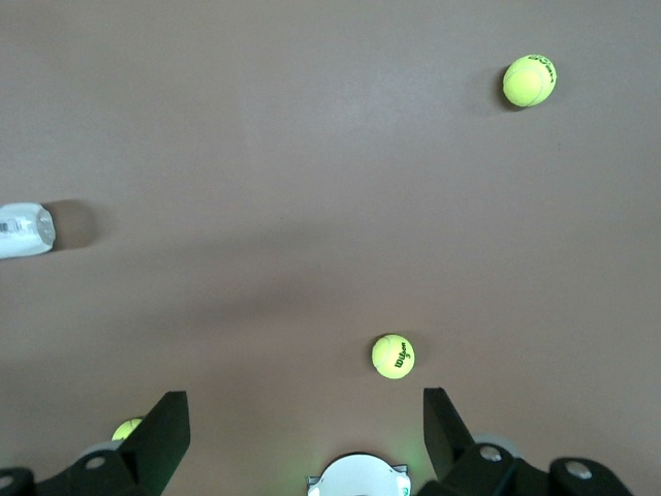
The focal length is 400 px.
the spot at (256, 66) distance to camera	57.9 cm
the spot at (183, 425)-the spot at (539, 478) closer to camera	The spot at (539, 478)
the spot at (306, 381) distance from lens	69.5 cm
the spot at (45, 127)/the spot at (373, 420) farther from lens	The spot at (373, 420)
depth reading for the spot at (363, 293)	66.0 cm
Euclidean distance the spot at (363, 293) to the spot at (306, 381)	18.7 cm
